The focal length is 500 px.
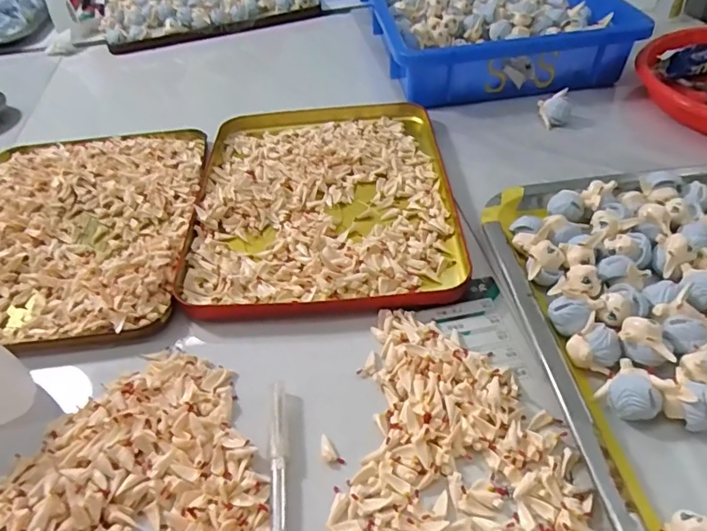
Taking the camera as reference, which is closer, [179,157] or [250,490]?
[250,490]

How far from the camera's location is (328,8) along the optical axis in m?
0.719

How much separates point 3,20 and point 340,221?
64.0cm

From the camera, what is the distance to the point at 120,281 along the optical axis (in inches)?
13.05

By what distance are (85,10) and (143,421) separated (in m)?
0.742

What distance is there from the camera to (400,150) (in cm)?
43.9

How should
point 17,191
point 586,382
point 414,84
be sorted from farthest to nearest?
point 414,84, point 17,191, point 586,382

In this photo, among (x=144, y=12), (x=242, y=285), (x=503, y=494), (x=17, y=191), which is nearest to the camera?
(x=503, y=494)

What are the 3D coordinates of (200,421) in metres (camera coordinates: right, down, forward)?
(-0.082, 0.084, 0.267)

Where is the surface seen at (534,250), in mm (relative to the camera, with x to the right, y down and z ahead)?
(116, -10, 318)

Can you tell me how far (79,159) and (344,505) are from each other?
1.233 ft

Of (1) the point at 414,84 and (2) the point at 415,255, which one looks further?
(1) the point at 414,84

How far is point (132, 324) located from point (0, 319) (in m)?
0.099

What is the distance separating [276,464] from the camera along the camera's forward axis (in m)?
0.250

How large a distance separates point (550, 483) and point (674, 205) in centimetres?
21.5

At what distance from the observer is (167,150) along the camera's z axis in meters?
0.449

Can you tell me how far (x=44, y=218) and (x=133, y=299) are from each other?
0.473 feet

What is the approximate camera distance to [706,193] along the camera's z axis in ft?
1.139

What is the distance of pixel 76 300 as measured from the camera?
0.333m

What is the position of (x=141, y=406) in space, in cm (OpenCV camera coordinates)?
(-11.7, 7.8, 27.5)

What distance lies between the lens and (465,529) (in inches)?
9.03

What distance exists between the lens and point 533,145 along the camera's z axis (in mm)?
451
